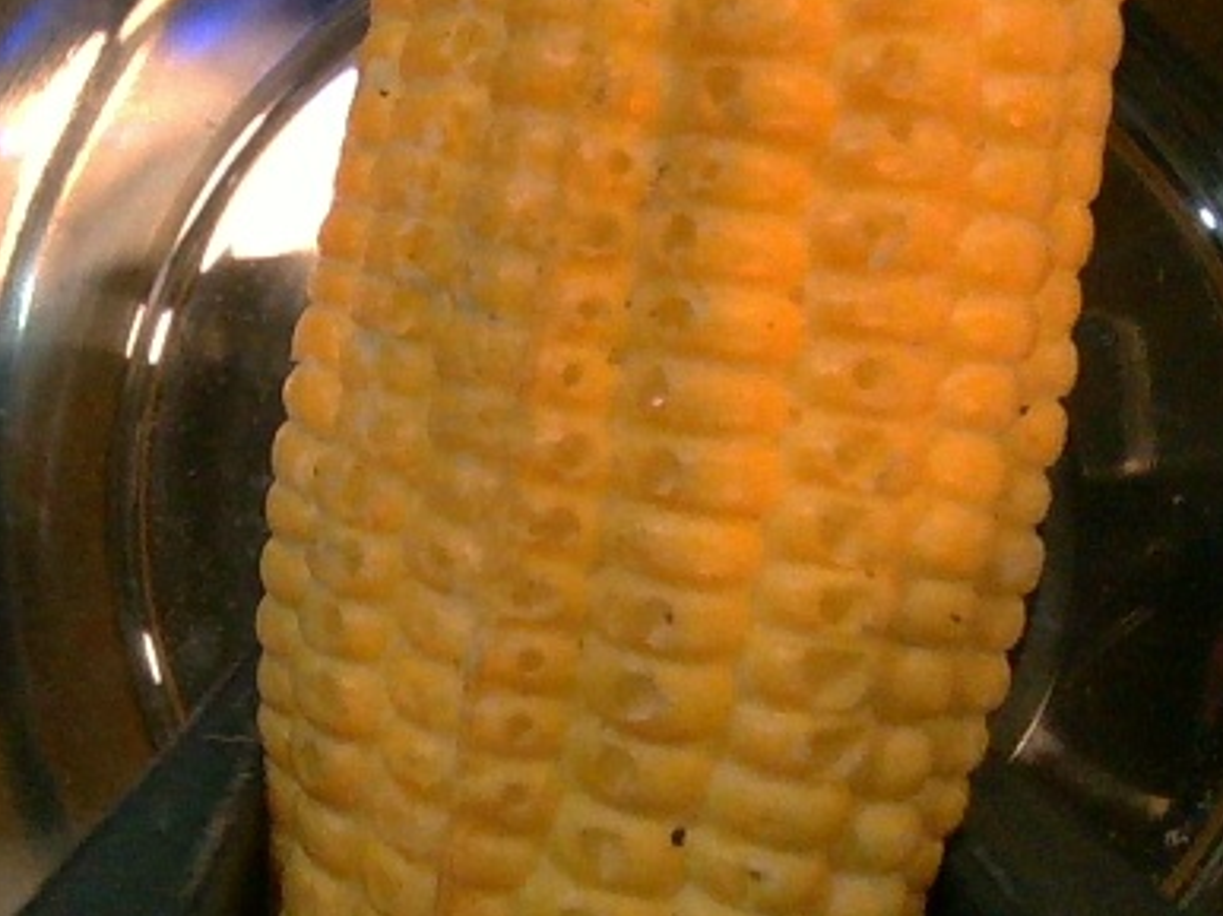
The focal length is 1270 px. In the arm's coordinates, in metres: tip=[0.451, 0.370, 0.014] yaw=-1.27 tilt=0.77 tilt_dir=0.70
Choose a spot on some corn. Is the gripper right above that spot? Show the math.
Corn: at (711, 410)
Where the gripper would land: (556, 675)
Offset right in the picture ~ 0.017 m
Offset up in the picture ~ 0.016 m
Picture right, in the arm's axes = (cos(yaw), sin(yaw)) = (cos(-1.27), sin(-1.27)) = (0.296, -0.955)
Picture up, in the arm's axes = (-sin(yaw), cos(yaw)) = (0.955, 0.296)
Move = offset right * picture right + offset up * picture up = 0.017 * (0.296, -0.955) + 0.016 * (0.955, 0.296) = (0.020, -0.011) m
New position = tip + move = (0.451, 0.370) + (0.020, -0.011) = (0.471, 0.359) m
Length of the move = sqrt(0.020**2 + (-0.011)**2) = 0.023 m
Lined up (within 0.02 m)? 0.023 >= 0.02, so no
